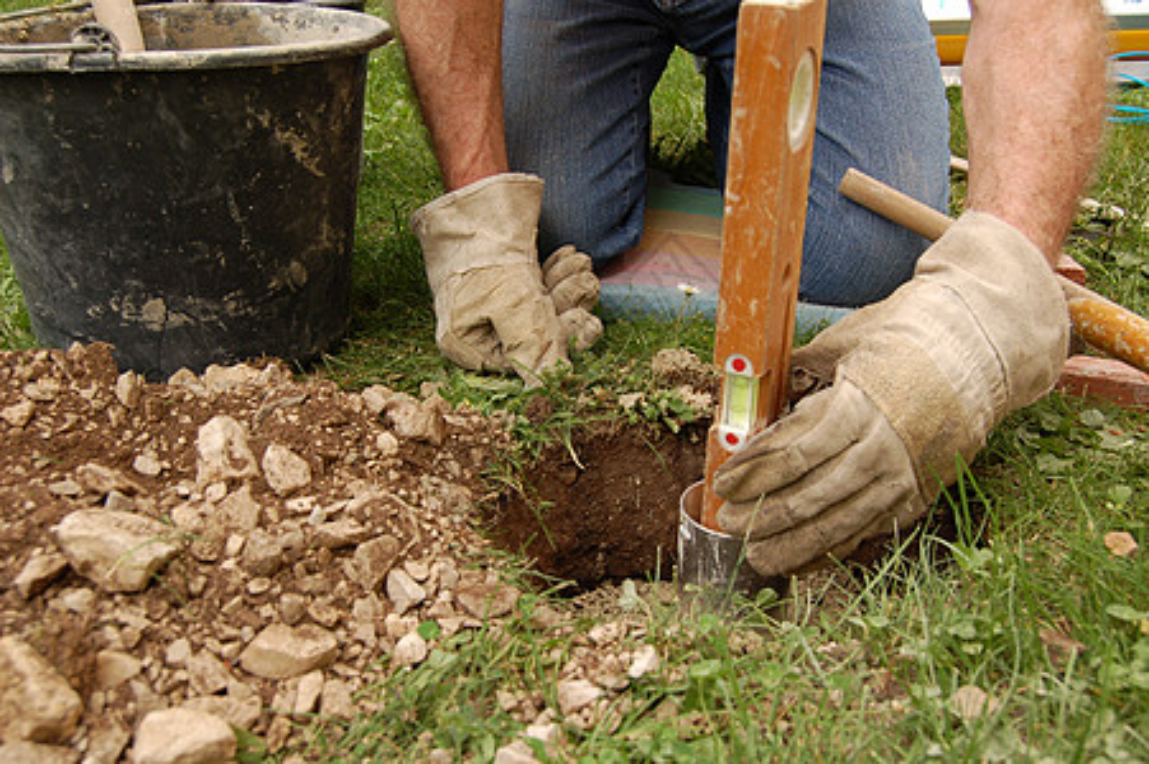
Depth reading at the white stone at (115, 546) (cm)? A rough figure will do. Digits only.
73
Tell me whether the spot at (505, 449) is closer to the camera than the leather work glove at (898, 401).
no
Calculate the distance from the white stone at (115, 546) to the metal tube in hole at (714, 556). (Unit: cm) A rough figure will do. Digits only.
33
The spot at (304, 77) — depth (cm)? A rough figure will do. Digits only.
92
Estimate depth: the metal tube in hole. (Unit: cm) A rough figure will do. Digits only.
82
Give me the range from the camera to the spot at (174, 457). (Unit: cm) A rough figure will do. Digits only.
83
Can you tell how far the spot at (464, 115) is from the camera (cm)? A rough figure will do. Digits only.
107
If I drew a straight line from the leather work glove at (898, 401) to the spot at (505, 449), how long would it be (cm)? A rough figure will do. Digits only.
27
